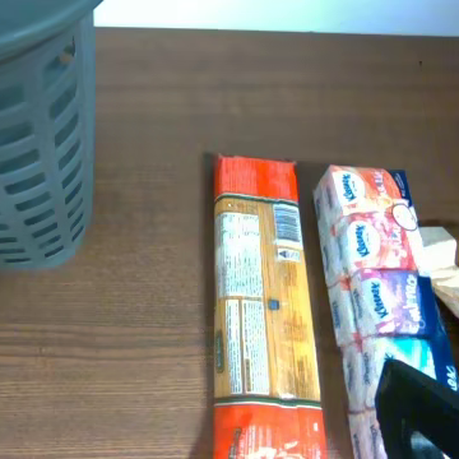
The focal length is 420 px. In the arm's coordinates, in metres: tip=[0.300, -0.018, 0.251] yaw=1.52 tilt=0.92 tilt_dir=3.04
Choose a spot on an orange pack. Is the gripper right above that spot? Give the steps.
Orange pack: at (269, 420)
Spot straight below the gripper: (149, 429)
Offset right in the picture ≈ 0.086 m
Offset up in the picture ≈ 0.005 m
Picture right, in the arm's axes = (cos(yaw), sin(yaw)) = (cos(1.52), sin(1.52)) = (0.051, 0.999)
Picture up, in the arm's axes = (-sin(yaw), cos(yaw)) = (-0.999, 0.051)
Move = offset right × picture right + offset up × picture up = 0.086 × (0.051, 0.999) + 0.005 × (-0.999, 0.051) = (-0.001, 0.086) m
New position = tip + move = (0.300, -0.018) + (-0.001, 0.086) = (0.299, 0.068) m
Length of the move = √((-0.001)² + 0.086²) = 0.086 m
Lined up (within 0.02 m)? 0.086 ≥ 0.02, so no
